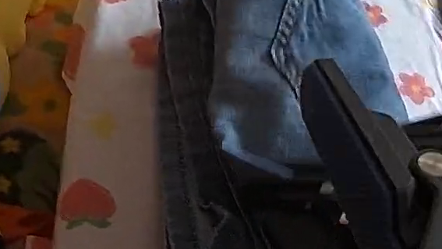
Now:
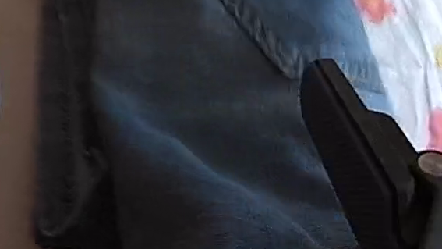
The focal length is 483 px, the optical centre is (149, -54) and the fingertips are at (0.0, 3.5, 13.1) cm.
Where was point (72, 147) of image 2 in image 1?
[191, 202]
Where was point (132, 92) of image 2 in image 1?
[237, 164]
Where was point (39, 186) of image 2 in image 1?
[168, 231]
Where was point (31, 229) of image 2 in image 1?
out of view
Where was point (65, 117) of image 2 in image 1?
[184, 180]
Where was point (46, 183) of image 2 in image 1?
[173, 228]
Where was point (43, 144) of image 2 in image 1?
[168, 200]
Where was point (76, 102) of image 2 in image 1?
[192, 170]
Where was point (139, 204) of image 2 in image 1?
[250, 242]
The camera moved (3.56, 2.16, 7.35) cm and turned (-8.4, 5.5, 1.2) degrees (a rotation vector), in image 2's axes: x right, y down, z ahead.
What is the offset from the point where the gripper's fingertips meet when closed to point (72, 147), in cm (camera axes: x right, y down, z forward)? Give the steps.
Match in image 1: (191, 202)
Lens distortion: too large to triangulate
Depth by eye ~ 19.4 cm
Right of the camera ~ -3.3 cm
Down from the camera ~ 8.7 cm
From the fingertips = (right, down, depth) - fingertips = (-3.3, 8.7, 19.4) - (0.0, 3.5, 13.1) = (-3.3, 5.2, 6.3) cm
Between the fingers? no
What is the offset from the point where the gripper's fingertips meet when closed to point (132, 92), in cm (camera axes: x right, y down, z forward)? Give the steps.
Match in image 1: (237, 164)
Lens distortion: too large to triangulate
Depth by eye ~ 17.4 cm
Right of the camera = (x - centre x) * depth / focal length = (132 - 149) * 17.4 / 483 = -0.6 cm
Down from the camera = (y - centre y) * depth / focal length = (92 - (-54)) * 17.4 / 483 = 5.3 cm
From the fingertips = (right, down, depth) - fingertips = (-0.6, 5.3, 17.4) - (0.0, 3.5, 13.1) = (-0.6, 1.8, 4.3) cm
Between the fingers? no
